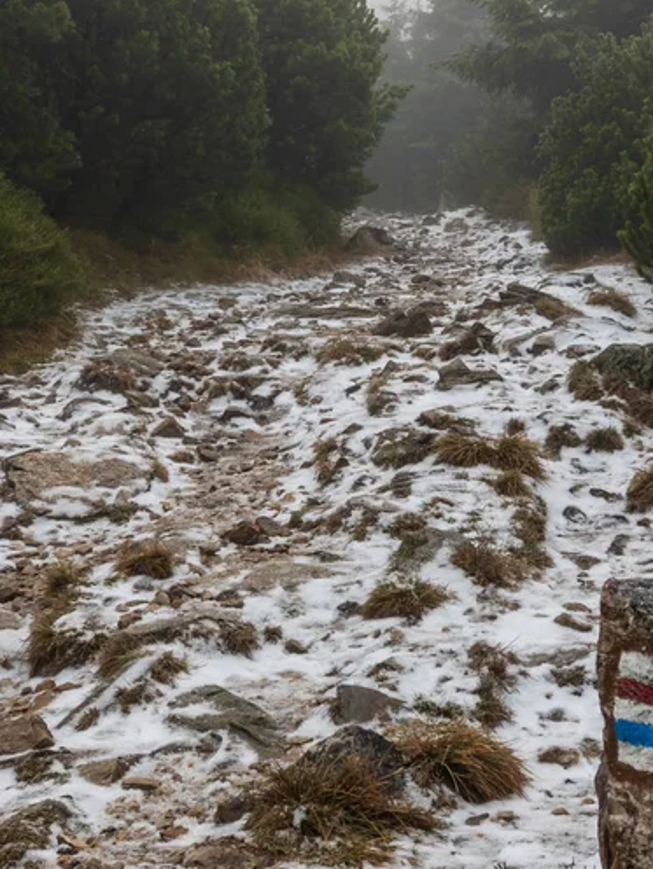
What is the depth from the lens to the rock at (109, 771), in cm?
305.5
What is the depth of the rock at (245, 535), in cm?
527.0
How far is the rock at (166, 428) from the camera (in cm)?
720.7
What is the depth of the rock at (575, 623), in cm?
409.0
